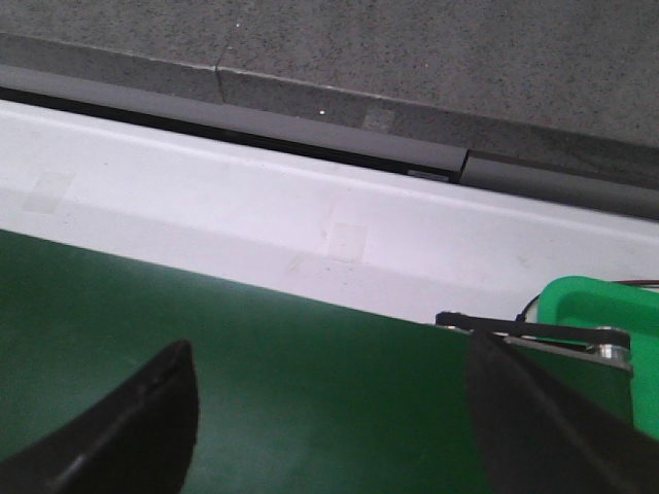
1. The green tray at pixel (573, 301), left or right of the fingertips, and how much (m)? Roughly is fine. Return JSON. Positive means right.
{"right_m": 0.18}
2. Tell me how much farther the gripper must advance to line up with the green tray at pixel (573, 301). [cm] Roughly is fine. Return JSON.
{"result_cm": 25}
